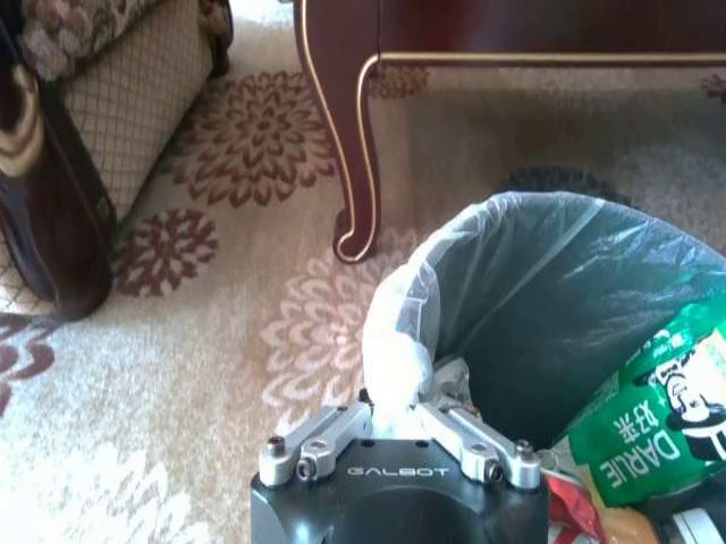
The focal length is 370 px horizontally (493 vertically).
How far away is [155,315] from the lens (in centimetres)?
69.4

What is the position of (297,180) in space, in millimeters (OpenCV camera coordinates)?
(-176, -177, 928)

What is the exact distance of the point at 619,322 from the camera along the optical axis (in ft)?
0.797

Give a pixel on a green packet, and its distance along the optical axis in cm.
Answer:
(651, 413), 22.4 cm

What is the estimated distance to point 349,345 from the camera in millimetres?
657

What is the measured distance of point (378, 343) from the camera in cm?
18.3

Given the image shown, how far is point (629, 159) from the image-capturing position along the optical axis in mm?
965

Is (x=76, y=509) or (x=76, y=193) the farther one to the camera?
(x=76, y=193)

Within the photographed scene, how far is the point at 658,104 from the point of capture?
3.642ft

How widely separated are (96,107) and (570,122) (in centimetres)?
116.3

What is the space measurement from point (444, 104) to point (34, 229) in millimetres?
989

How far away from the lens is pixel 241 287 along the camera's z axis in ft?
2.415

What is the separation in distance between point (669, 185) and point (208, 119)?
1.257 meters

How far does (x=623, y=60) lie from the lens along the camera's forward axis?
0.541 meters

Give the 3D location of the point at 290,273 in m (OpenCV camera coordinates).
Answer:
(-0.158, -0.001, 0.757)

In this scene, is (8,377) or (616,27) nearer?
(616,27)

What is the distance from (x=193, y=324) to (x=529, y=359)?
0.605m

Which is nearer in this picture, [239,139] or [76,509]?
[76,509]
